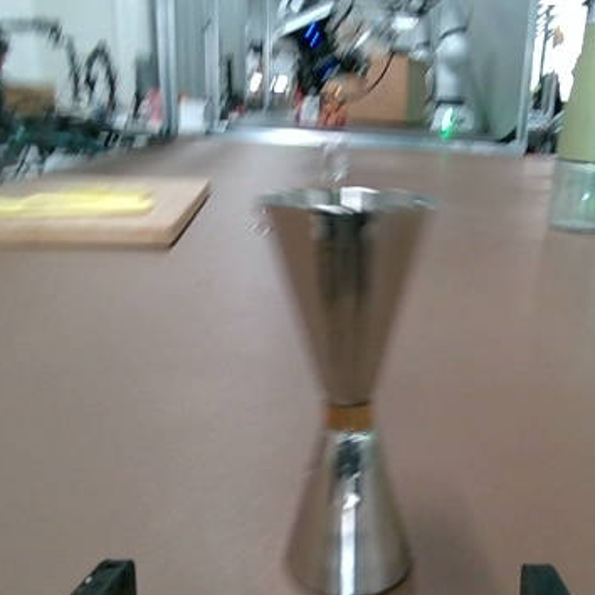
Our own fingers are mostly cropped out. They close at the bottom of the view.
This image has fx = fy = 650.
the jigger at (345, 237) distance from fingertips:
8 cm
